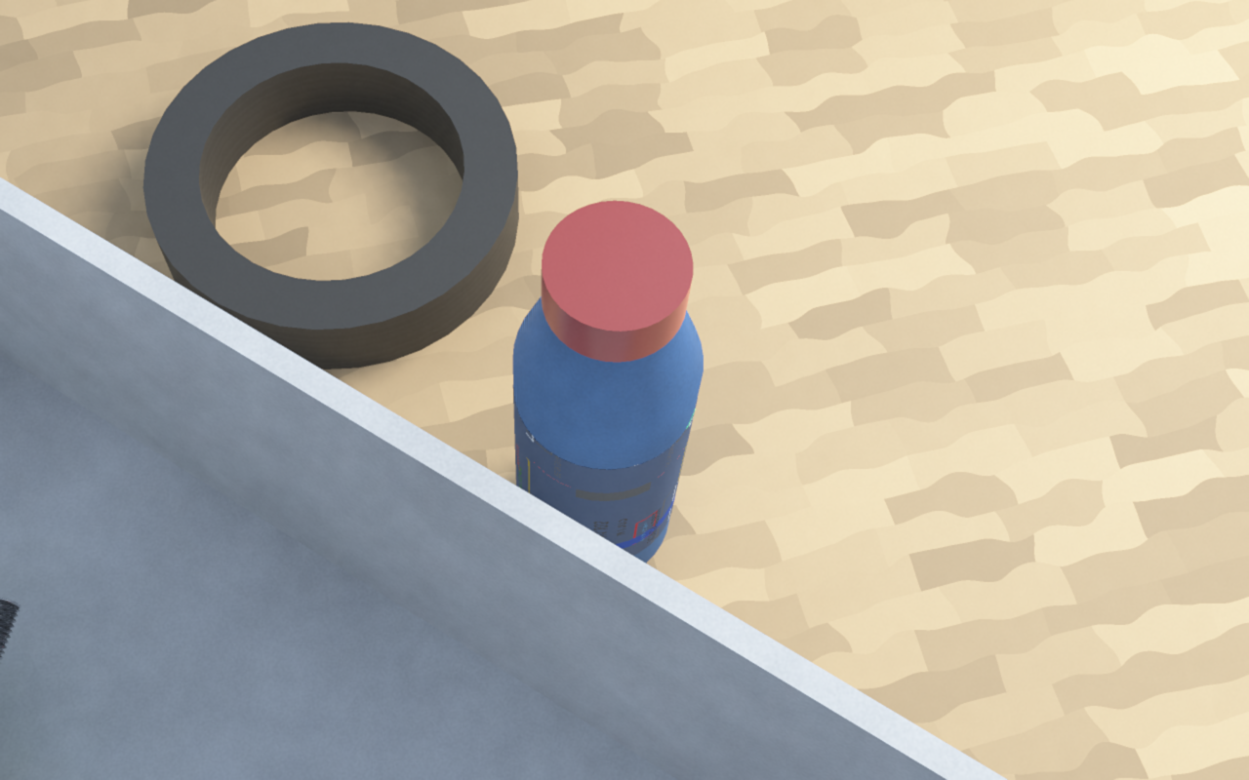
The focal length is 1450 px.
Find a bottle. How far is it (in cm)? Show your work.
Location: (609, 373)
Opposite edges: (514, 354), (697, 396)
Size in pixels = sqrt((697 - 514)^2 + (396 - 354)^2) = 188 px
Physical size ≈ 4.1 cm
Depth = focal length * physical size / size in pixels = 1450 * 4.1 / 188 = 31.6 cm
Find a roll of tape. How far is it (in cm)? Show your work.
Location: (322, 85)
Opposite edges: (181, 89), (500, 279)
Size in pixels = sqrt((500 - 181)^2 + (279 - 89)^2) = 371 px
Physical size ≈ 11.0 cm
Depth = focal length * physical size / size in pixels = 1450 * 11.0 / 371 = 43.0 cm
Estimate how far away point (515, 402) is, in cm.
33.0
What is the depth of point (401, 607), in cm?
38.5
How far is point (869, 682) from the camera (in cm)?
38.6
